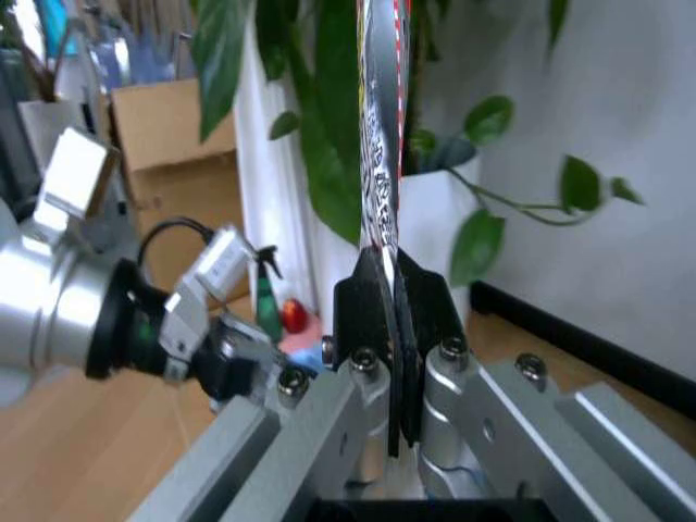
(1) hey which is further back, the spot at pixel column 544, row 330 or the spot at pixel column 326, row 141
Solution: spot at pixel column 544, row 330
(2) depth from camera for the spot at pixel column 169, row 264
In mm, please. Leave out the unit.
Solution: 1068
(3) which is nearer, the spot at pixel column 596, row 32 or the spot at pixel column 476, row 314
Solution: spot at pixel column 596, row 32
(4) Determine whether the spot at pixel column 56, row 404 or the spot at pixel column 607, row 45 is closer to the camera.
Solution: spot at pixel column 607, row 45
